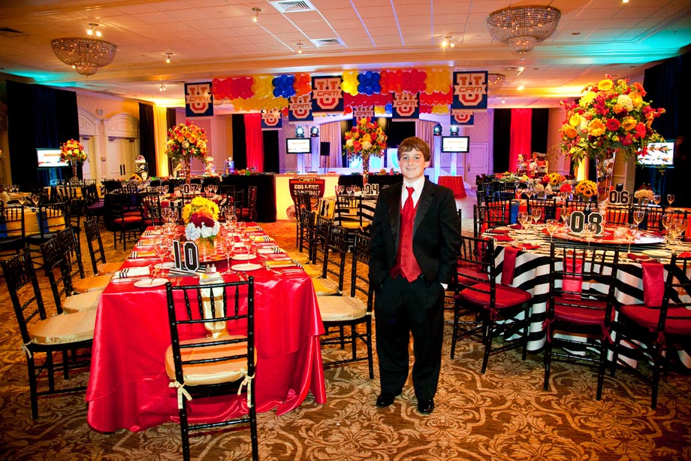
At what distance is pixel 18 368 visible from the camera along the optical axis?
377cm

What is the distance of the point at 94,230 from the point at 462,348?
11.8 feet

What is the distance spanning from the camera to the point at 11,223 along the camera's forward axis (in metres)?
6.94

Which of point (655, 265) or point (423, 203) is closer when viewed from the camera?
point (423, 203)

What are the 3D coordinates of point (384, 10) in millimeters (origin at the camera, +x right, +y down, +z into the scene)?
(570, -3170, 6938)

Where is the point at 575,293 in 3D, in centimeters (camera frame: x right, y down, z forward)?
(164, 45, 342)

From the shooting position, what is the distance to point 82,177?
13.9m

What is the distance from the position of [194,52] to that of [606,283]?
8.67m

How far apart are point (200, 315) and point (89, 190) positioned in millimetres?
10331

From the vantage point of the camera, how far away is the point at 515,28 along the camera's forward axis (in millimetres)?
6367

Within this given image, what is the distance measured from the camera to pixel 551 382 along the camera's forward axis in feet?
11.6

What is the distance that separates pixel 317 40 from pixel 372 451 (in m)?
7.60

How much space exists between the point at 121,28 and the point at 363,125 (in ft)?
15.1

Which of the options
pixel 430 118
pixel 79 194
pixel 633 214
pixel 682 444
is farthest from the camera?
pixel 430 118

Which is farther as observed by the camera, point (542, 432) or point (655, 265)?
point (655, 265)

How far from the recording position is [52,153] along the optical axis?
12.7m

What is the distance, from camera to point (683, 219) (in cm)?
409

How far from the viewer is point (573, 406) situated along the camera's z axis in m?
3.18

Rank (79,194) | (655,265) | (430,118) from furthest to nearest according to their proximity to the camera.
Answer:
(430,118), (79,194), (655,265)

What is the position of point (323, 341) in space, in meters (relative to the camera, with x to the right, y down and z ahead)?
(-0.19, 0.93, 4.02)

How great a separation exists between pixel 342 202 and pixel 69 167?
9576 millimetres

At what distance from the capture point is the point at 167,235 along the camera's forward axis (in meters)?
4.21

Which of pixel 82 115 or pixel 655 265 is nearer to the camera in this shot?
pixel 655 265
